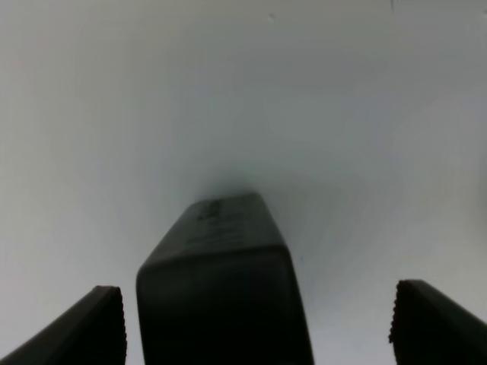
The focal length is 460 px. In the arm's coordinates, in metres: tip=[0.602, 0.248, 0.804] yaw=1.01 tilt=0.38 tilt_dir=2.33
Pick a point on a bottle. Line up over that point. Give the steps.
Bottle: pixel (221, 282)
Going straight down, the gripper lands at: (260, 297)
Gap right in the picture ≈ -0.011 m
Gap up in the picture ≈ 0.011 m
Picture right, in the arm's axes = (cos(yaw), sin(yaw)) = (cos(1.01), sin(1.01)) = (0.532, 0.847)
Picture up, in the arm's axes = (-sin(yaw), cos(yaw)) = (-0.847, 0.532)
Move = gap right · picture right + gap up · picture up = -0.011 · (0.532, 0.847) + 0.011 · (-0.847, 0.532) = (-0.015, -0.003) m
Target = tip + move = (0.602, 0.248) + (-0.015, -0.003) = (0.587, 0.245) m
Distance to move = √((-0.015)² + (-0.003)²) = 0.015 m
Lined up before the move (within 0.02 m)? 0.015 < 0.02, so yes
